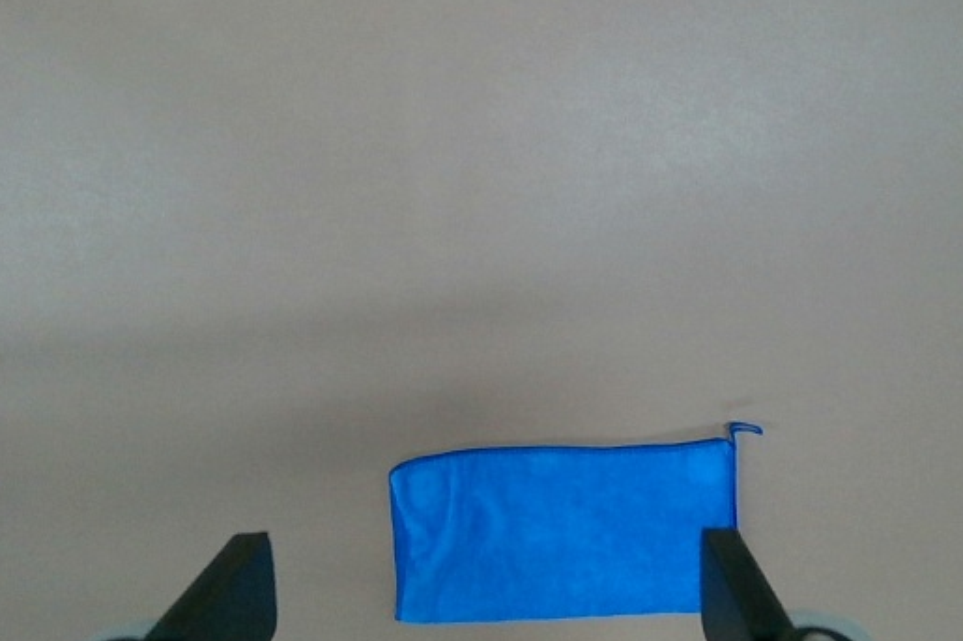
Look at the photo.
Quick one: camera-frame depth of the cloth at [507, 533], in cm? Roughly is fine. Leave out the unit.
62
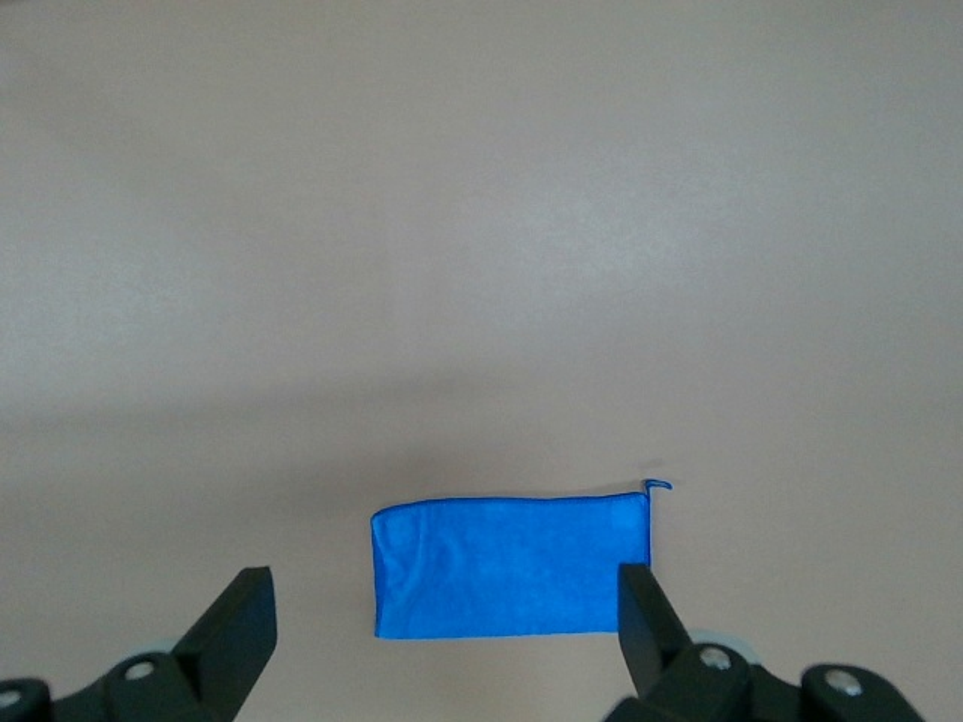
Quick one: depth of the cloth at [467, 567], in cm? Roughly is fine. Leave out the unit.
62
